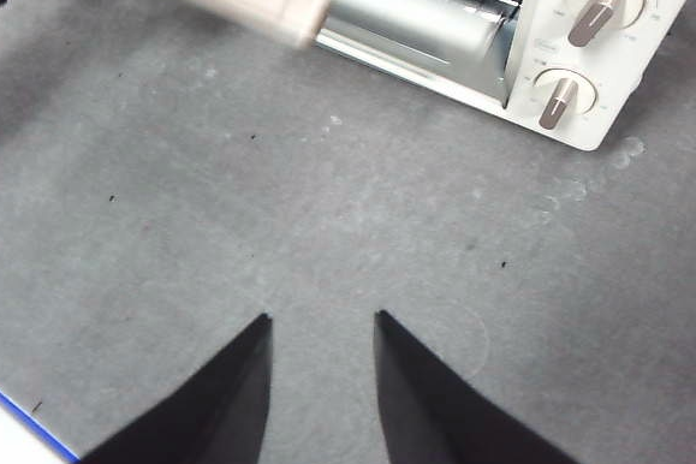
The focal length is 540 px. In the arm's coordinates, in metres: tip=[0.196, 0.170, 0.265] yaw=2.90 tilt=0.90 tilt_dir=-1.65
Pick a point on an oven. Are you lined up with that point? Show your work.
Oven: pixel (600, 71)
Going straight down, the gripper lands at: (395, 442)
Gap right in the picture ≈ 0.130 m
Gap up in the picture ≈ 0.176 m
Picture right, in the arm's axes = (cos(yaw), sin(yaw)) = (cos(2.90), sin(2.90)) = (-0.971, 0.239)
Picture up, in the arm's axes = (-sin(yaw), cos(yaw)) = (-0.239, -0.971)
Move = gap right × picture right + gap up × picture up = 0.130 × (-0.971, 0.239) + 0.176 × (-0.239, -0.971) = (-0.168, -0.140) m
New position = tip + move = (0.196, 0.170) + (-0.168, -0.140) = (0.028, 0.030) m
Distance to move = √((-0.168)² + (-0.140)²) = 0.219 m
Lined up (within 0.02 m)? 0.219 ≥ 0.02, so no
